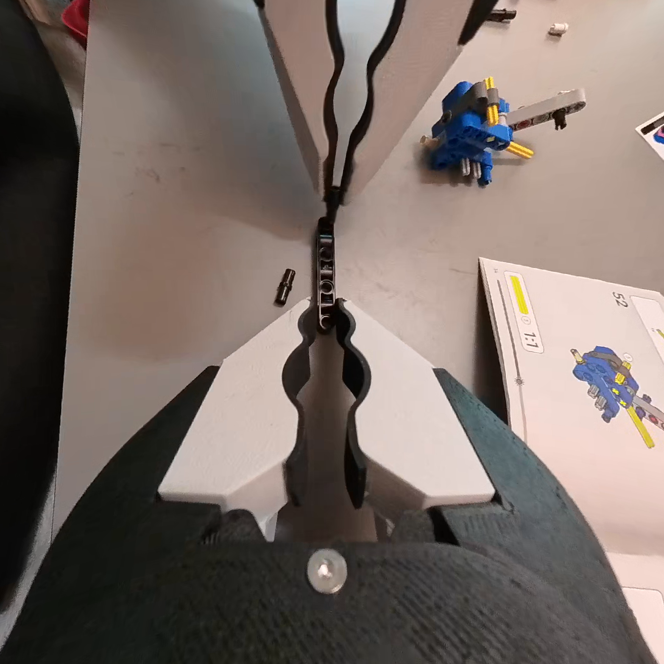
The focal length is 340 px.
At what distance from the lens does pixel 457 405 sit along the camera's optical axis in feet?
0.272

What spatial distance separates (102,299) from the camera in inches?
5.57

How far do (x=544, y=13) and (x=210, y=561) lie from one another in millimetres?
359

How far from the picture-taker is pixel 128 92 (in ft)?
0.560

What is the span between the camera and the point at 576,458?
5.26 inches

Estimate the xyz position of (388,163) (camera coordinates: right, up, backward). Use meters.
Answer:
(0.030, 0.091, -0.185)

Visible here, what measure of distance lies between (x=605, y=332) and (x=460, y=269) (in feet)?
0.239

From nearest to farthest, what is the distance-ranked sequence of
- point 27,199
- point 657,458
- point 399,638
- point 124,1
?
point 399,638, point 657,458, point 27,199, point 124,1

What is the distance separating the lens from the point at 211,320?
147mm

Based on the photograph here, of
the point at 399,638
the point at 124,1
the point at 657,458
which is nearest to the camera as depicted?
the point at 399,638

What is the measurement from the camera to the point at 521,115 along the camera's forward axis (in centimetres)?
18.6

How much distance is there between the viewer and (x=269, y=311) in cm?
15.2

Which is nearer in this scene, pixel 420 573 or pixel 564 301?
pixel 420 573

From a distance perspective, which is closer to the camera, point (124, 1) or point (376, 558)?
point (376, 558)

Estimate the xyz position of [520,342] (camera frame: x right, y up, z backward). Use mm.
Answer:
(83, -5, -151)

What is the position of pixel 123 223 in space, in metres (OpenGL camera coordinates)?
(-0.094, 0.049, -0.152)

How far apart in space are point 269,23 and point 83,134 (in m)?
0.115

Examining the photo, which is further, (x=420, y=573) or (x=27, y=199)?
(x=27, y=199)

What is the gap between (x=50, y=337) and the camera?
0.154m

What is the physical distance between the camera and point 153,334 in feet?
0.463

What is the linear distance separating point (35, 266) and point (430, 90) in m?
0.180

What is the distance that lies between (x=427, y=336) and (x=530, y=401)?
49 millimetres

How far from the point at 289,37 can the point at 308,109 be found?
19 millimetres
